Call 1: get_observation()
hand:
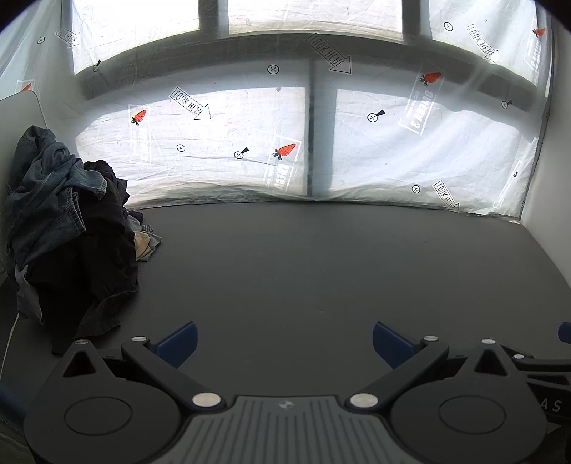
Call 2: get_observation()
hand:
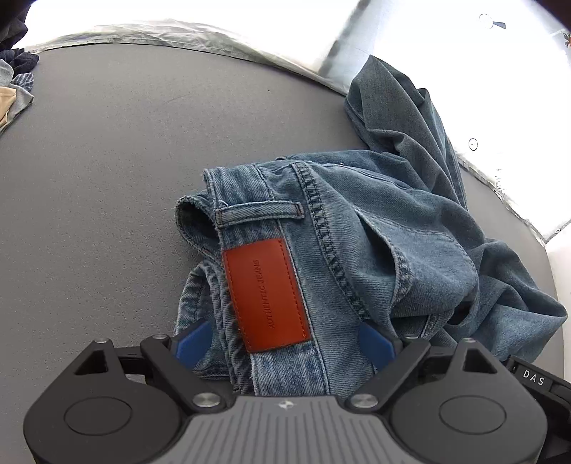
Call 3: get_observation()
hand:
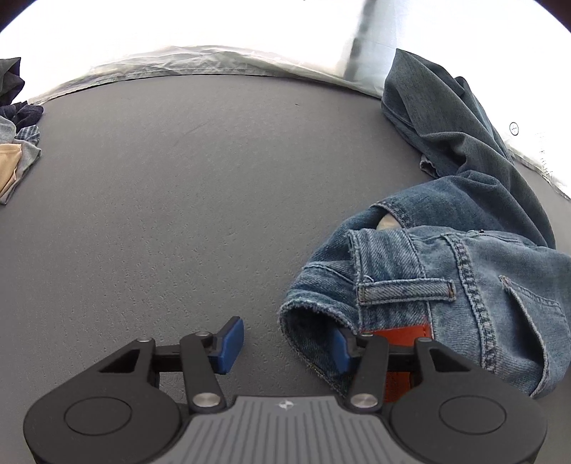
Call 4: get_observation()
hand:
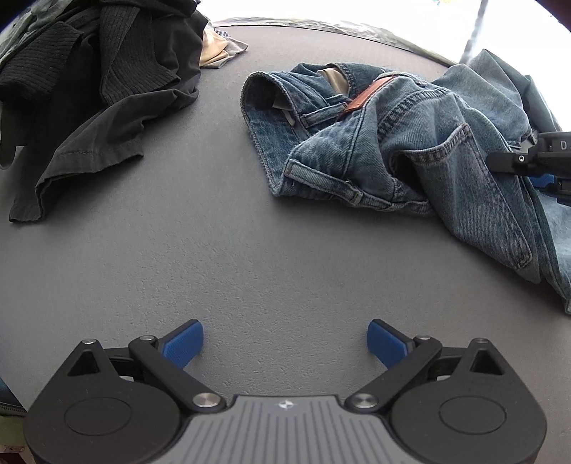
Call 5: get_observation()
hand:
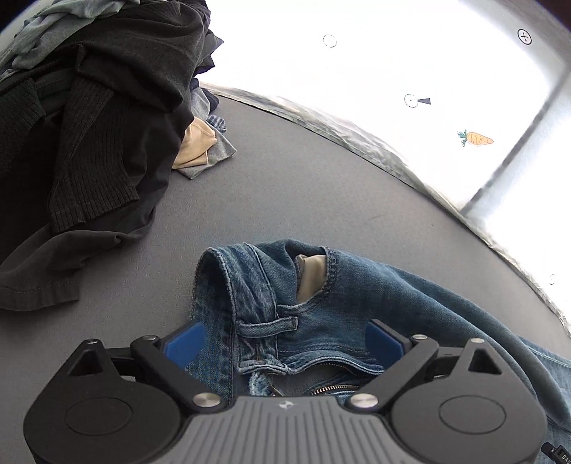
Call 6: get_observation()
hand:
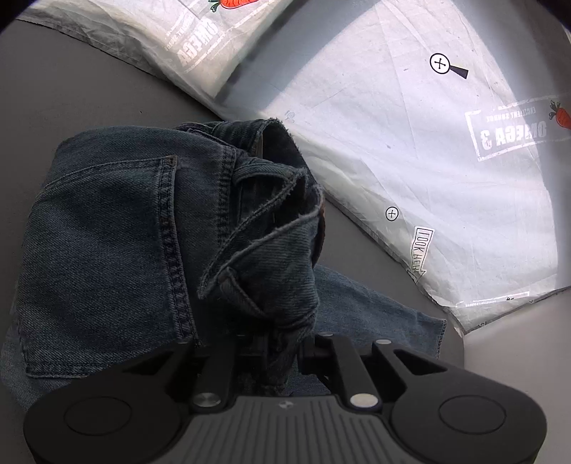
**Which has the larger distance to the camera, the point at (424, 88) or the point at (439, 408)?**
The point at (424, 88).

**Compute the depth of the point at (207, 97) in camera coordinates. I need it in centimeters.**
33.8 centimeters.

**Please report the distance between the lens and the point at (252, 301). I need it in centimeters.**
11.8 centimeters.

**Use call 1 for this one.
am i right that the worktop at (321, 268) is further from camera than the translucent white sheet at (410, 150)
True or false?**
False.

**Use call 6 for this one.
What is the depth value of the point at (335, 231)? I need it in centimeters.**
43.4 centimeters.

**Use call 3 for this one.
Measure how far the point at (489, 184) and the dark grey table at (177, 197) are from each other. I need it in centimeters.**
28.4 centimeters.

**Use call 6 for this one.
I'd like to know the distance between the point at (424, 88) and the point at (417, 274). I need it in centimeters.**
41.4 centimeters.

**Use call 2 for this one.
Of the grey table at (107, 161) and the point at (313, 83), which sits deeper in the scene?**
The point at (313, 83).

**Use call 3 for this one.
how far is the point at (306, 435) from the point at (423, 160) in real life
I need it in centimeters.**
32.1 centimeters.

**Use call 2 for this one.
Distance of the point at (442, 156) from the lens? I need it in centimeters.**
32.2 centimeters.

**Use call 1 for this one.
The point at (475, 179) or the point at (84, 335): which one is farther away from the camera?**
The point at (475, 179).

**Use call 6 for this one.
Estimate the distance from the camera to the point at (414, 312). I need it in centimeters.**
47.5 centimeters.

